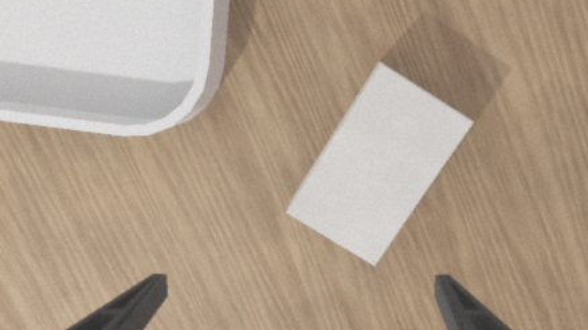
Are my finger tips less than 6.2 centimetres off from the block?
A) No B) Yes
A)
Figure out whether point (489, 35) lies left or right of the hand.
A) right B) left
A)
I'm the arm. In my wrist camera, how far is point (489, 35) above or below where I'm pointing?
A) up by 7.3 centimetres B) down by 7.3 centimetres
A)
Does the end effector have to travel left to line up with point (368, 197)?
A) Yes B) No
B)
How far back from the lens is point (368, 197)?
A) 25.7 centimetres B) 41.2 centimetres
A)
